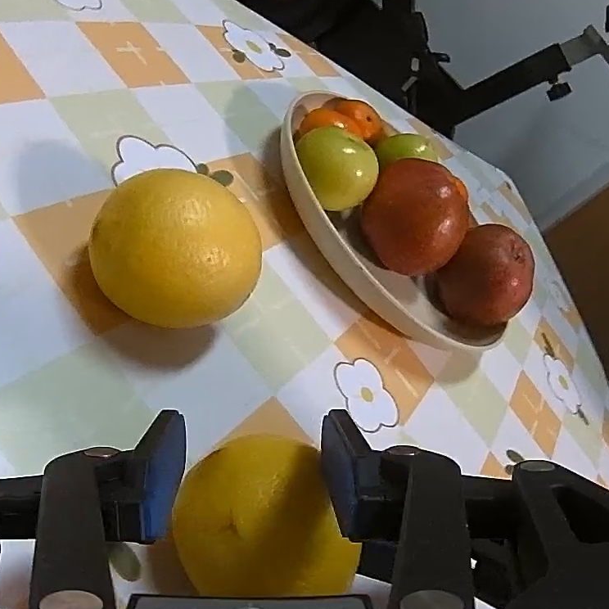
Is the lemon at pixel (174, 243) narrow enough for the fingers, given they open to 31 mm? Answer in JSON. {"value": false}
The green apple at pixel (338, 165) is fixed in place; which horizontal direction should the lemon be shifted to reach it? Answer in JSON. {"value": "right"}
is the green apple farther from the camera than the lemon or closer? one word please
Answer in JSON. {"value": "farther"}
